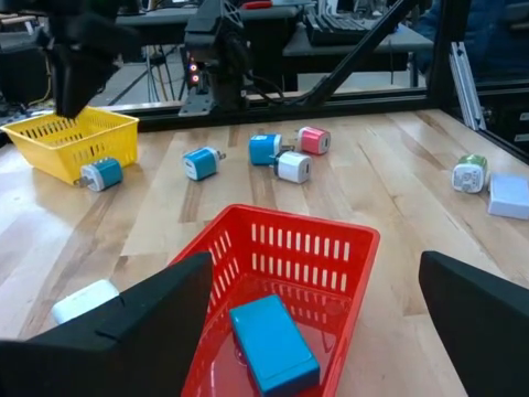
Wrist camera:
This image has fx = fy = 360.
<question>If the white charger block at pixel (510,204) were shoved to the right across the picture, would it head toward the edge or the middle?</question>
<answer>The edge.</answer>
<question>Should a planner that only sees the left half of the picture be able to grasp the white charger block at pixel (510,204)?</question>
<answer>No.</answer>
